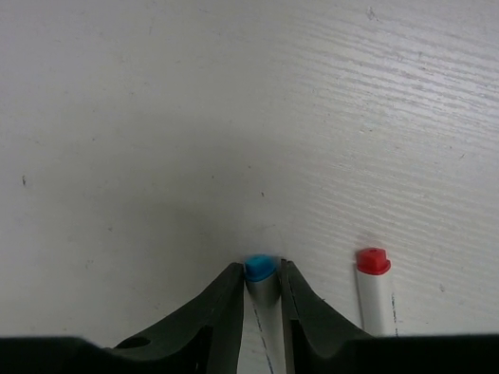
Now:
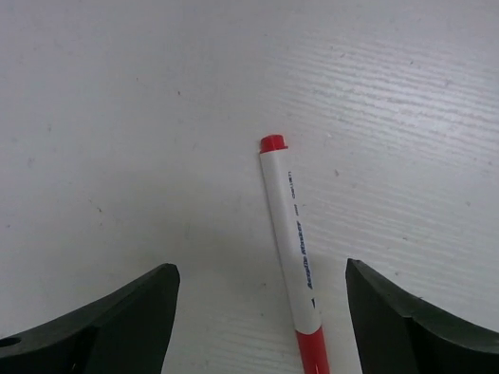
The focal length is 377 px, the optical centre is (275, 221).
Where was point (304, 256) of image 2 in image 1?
out of view
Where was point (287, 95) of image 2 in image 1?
[393, 202]
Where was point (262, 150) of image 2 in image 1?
[360, 266]
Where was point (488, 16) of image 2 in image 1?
out of view
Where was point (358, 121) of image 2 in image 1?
[474, 234]
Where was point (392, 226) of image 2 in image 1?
out of view
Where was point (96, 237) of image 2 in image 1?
hidden
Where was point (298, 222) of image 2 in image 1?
hidden
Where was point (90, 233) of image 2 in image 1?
hidden
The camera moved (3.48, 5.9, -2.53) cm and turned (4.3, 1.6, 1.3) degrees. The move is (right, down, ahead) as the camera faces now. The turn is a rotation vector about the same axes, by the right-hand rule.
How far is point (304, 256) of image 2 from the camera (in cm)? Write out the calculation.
Match in image 1: out of view, so can't triangulate
Depth ≈ 17.7 cm
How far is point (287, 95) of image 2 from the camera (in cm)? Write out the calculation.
Match in image 1: (393, 202)
Lens distortion: small
Without the rotation = (393, 202) rotated by (-4.3, -1.6, -1.3) degrees = (381, 228)
Parallax in y = 228 - 95 = 133 px
Pixels from centre = 228 - 221 = 7 px
Depth = (focal length × move down - pixels from centre × move ahead) / parallax = (377 × 5.9 - 7 × (-2.53)) / 133 = (2224.3 - (-17.71)) / 133 = 2242.01 / 133 = 16.9 cm
